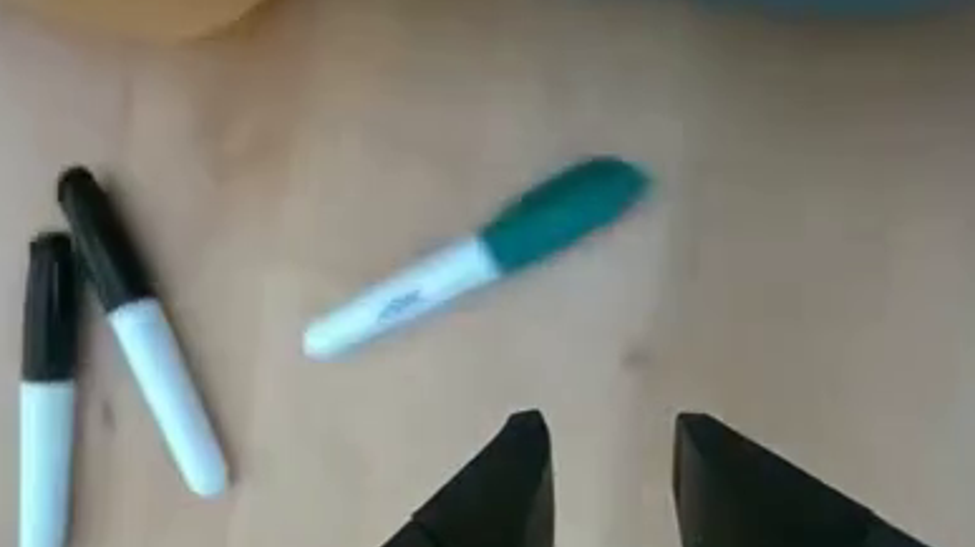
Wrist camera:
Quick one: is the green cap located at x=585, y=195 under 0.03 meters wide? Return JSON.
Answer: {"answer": true}
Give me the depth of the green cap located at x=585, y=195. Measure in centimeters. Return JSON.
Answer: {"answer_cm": 18.3}
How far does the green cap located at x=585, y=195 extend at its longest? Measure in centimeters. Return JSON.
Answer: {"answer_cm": 3.7}
